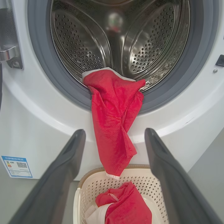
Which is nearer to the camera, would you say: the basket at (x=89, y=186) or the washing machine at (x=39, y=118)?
The washing machine
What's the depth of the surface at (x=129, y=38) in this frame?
Around 57.4 centimeters
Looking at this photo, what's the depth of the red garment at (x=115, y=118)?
Around 32.3 centimeters
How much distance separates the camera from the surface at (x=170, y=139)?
Around 39.0 centimeters
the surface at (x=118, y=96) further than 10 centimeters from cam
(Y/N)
Y
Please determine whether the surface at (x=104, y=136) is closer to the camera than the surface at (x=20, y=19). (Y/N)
N
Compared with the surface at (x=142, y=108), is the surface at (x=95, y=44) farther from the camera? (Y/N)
Y
